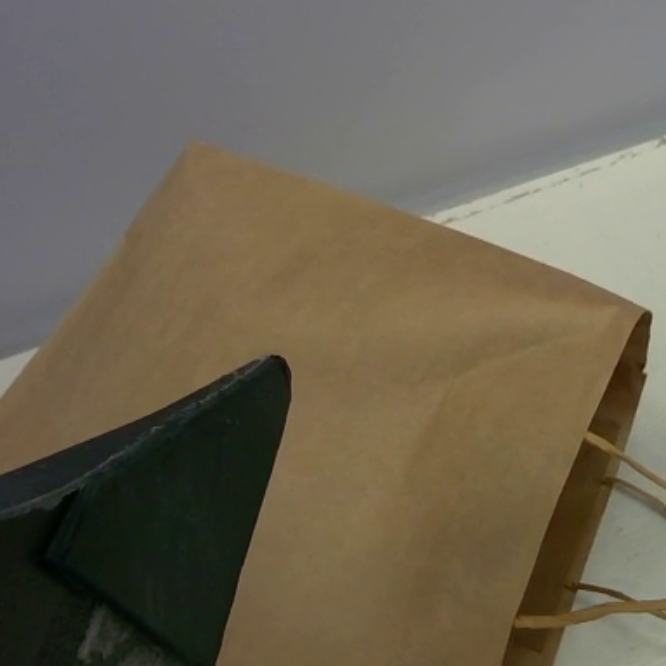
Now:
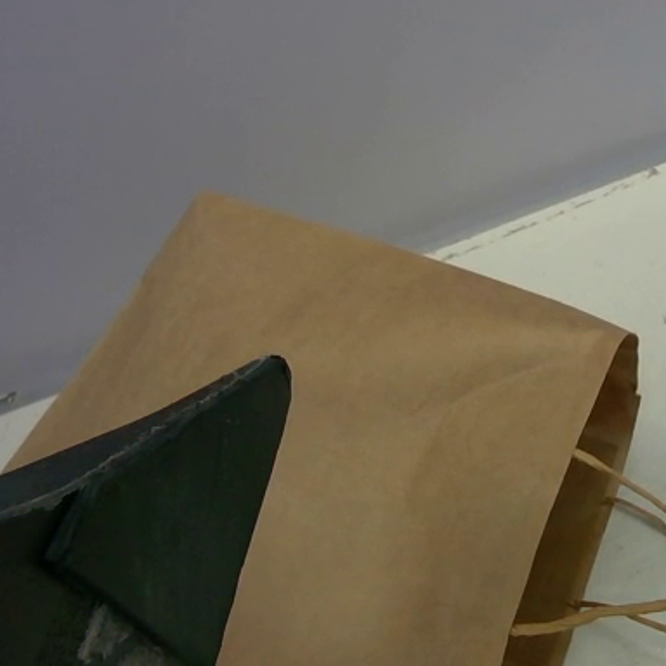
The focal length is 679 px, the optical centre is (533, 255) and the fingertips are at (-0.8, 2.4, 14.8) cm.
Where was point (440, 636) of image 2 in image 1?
[439, 624]
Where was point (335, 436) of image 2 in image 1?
[330, 408]
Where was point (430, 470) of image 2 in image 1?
[431, 448]
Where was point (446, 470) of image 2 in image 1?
[448, 449]
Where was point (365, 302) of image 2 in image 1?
[364, 267]
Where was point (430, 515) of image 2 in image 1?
[430, 496]
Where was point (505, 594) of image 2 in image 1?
[509, 582]
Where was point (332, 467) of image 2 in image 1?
[326, 441]
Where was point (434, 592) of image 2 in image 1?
[433, 577]
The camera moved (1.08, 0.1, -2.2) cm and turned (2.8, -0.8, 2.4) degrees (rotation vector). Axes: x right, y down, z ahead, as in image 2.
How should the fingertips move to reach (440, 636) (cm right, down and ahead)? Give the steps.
Same point in image 1: (439, 624)
Lens distortion: small
With the camera's turn undone = (439, 624) rotated by (-2.8, 0.8, -2.4) degrees = (463, 671)
Disparity in y = 671 - 636 = 35 px
Pixels from centre = 671 - 255 = 416 px
Depth = (focal length * move down - pixels from centre * move ahead) / disparity = (679 * 0.1 - 416 * (-2.2)) / 35 = (67.9 - (-915.2)) / 35 = 983.1 / 35 = 28.1 cm
Right of the camera ≈ -3.9 cm
Down from the camera ≈ 16.0 cm
From the fingertips = (right, down, depth) - fingertips = (-3.9, 16.0, 28.1) - (-0.8, 2.4, 14.8) = (-3.1, 13.6, 13.3) cm
Would the fingertips close on that exact spot? no
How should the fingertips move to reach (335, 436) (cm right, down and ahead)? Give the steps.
Same point in image 1: (330, 408)
Lens distortion: small
With the camera's turn undone = (330, 408) rotated by (-2.8, 0.8, -2.4) degrees = (345, 451)
Disparity in y = 451 - 436 = 15 px
Pixels from centre = 451 - 255 = 196 px
Depth = (focal length * move down - pixels from centre * move ahead) / disparity = (679 * 0.1 - 196 * (-2.2)) / 15 = (67.9 - (-431.2)) / 15 = 499.1 / 15 = 33.3 cm
Right of the camera = (x - centre x) * depth / focal length = (335 - 533) * 33.3 / 679 = -9.7 cm
Down from the camera = (y - centre y) * depth / focal length = (436 - 255) * 33.3 / 679 = 8.9 cm
From the fingertips = (right, down, depth) - fingertips = (-9.7, 8.9, 33.3) - (-0.8, 2.4, 14.8) = (-8.9, 6.5, 18.5) cm
Would the fingertips close on that exact spot? no
